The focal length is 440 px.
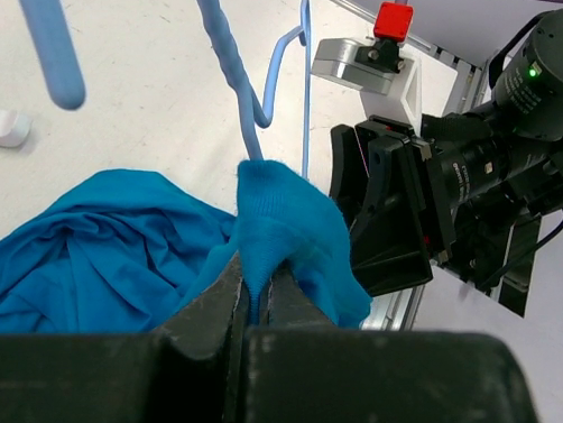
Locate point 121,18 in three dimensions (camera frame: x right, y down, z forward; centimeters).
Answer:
(-19.3, -23.4, 52.8)

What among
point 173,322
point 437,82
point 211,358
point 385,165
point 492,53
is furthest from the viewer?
point 492,53

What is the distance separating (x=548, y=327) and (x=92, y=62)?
1.945ft

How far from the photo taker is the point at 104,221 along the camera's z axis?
0.357 meters

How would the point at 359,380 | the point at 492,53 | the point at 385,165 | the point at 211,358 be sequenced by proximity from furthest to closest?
the point at 492,53, the point at 385,165, the point at 211,358, the point at 359,380

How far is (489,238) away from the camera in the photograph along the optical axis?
1.673ft

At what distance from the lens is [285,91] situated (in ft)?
1.776

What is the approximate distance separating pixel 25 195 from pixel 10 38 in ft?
0.648

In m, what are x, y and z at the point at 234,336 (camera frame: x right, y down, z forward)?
(-0.009, 0.024, 0.087)

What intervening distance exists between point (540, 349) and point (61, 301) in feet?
1.578

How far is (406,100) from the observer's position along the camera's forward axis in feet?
0.881

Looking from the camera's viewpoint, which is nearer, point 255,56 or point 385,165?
point 385,165

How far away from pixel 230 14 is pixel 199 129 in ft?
0.635

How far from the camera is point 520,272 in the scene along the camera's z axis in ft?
1.692

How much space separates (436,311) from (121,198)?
13.00 inches

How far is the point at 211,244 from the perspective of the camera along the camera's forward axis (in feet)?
1.293

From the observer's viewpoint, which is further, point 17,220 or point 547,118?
point 17,220

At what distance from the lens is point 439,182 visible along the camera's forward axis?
0.876ft

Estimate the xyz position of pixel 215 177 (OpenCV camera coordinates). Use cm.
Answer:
(-6.9, -3.6, 46.5)

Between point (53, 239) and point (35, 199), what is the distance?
0.255 ft

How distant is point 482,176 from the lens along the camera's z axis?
0.295 metres

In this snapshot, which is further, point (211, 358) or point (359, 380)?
point (211, 358)

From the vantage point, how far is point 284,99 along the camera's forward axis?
535mm
